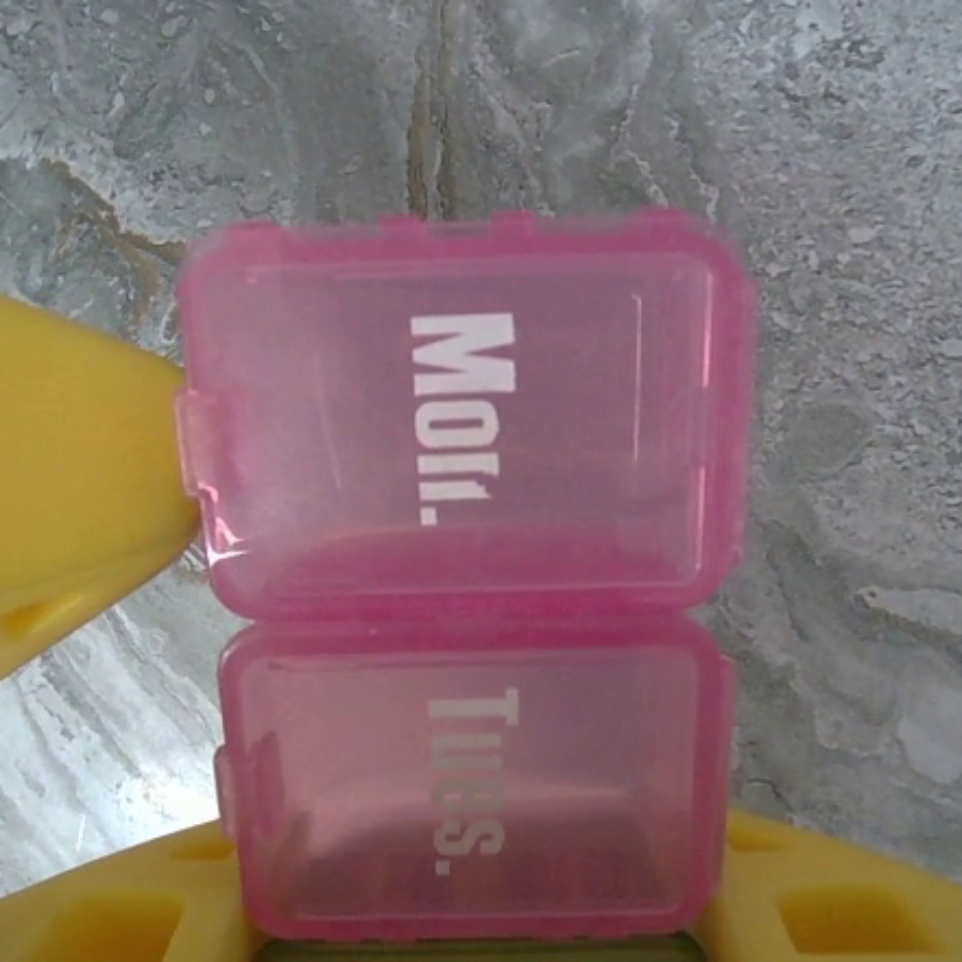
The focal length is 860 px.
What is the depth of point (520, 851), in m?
0.07
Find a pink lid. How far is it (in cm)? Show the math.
Position in the image: (483, 419)
Edge pixels: (179, 425), (748, 408)
Apparent size = sqrt((748 - 179)^2 + (425 - 408)^2) = 569 px
Physical size ≈ 4.1 cm
Depth = focal length * physical size / apparent size = 860 * 4.1 / 569 = 6.2 cm
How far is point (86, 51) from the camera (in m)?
0.17
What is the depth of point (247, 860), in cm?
6.7
